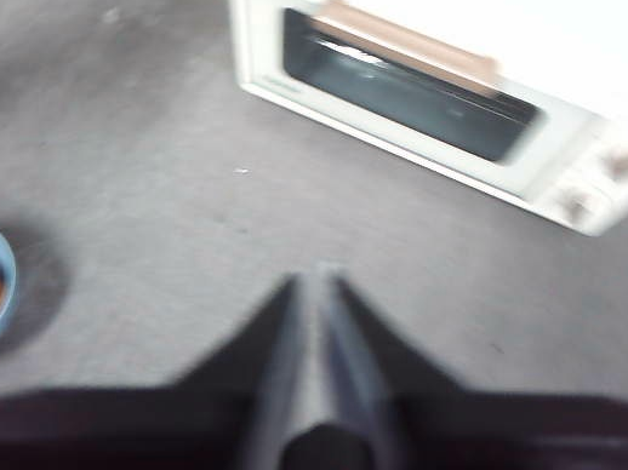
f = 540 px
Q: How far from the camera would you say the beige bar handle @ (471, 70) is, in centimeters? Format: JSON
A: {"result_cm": 37.2}
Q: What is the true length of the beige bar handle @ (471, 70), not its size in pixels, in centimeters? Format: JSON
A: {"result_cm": 13.0}
